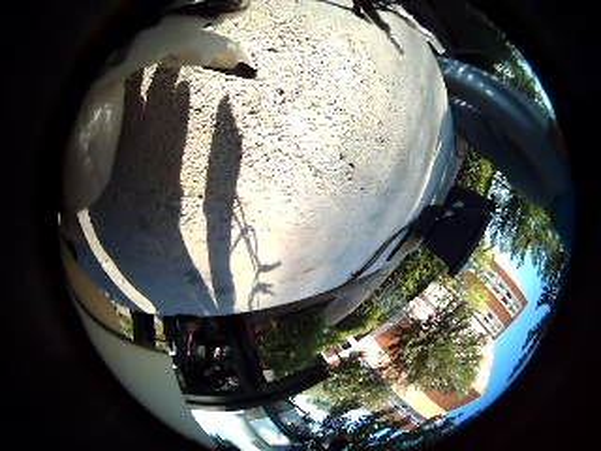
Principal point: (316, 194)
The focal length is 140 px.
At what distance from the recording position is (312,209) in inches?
5.79

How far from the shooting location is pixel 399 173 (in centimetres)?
20.0

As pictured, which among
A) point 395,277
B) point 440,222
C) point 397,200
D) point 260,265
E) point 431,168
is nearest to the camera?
point 260,265

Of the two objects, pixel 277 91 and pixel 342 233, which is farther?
pixel 342 233

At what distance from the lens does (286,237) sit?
0.15 meters

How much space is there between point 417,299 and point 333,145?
223.81 inches

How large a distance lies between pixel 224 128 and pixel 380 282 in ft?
14.85

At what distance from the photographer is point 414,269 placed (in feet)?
11.42

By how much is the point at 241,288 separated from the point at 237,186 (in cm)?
14.7

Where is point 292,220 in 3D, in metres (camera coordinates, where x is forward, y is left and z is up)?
(0.141, 0.022, -0.013)

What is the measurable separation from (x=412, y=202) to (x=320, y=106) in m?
0.31

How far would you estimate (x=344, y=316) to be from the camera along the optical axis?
3.99 meters

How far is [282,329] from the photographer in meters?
1.45

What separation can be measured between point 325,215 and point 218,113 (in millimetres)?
137

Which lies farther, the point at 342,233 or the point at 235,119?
the point at 342,233

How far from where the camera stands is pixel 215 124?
67 millimetres

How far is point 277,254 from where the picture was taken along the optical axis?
15.8 cm

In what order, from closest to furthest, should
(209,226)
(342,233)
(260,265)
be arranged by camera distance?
(209,226), (260,265), (342,233)

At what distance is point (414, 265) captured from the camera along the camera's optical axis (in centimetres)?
350.0

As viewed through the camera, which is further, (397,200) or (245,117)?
(397,200)

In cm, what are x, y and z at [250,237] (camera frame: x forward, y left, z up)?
(12.6, 6.0, -2.8)

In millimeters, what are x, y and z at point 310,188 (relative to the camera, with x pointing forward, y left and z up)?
(131, 3, 18)

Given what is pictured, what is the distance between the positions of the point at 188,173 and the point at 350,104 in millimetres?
137
